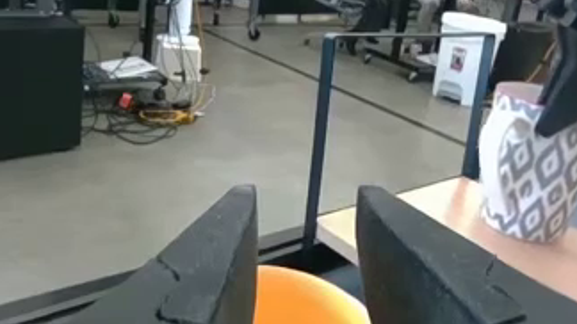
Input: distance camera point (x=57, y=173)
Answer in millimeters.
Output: 2122 millimeters
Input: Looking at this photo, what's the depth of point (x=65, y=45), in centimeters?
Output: 211.7 centimeters
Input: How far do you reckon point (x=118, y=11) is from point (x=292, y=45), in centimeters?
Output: 125.2 centimeters
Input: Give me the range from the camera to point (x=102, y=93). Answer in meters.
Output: 2.614 meters
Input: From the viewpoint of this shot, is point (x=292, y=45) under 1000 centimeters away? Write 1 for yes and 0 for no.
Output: 1
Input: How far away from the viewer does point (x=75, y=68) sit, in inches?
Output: 85.9 inches
